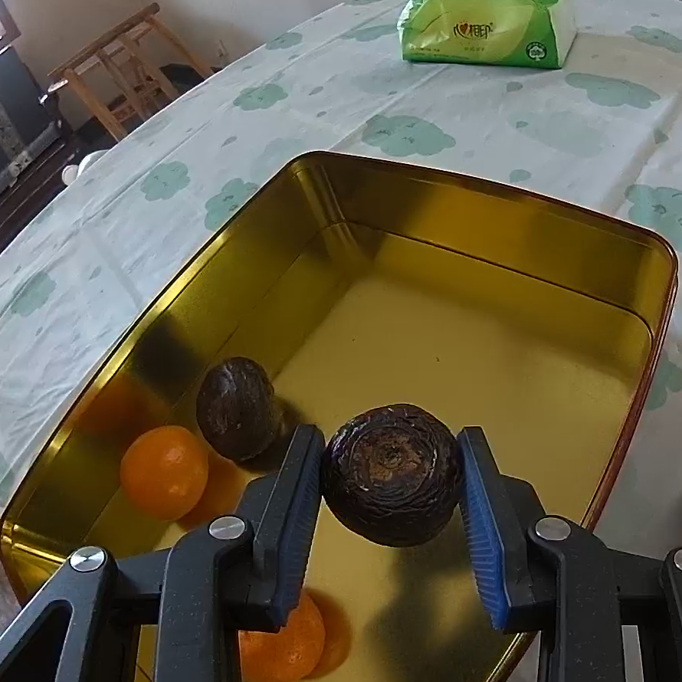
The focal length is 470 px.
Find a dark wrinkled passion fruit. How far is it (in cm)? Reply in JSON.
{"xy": [237, 408], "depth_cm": 16.4}
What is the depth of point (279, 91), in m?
0.393
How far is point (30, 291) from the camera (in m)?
0.316
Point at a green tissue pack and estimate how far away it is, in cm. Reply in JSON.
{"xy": [488, 20], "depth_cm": 30.3}
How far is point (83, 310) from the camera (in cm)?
27.6
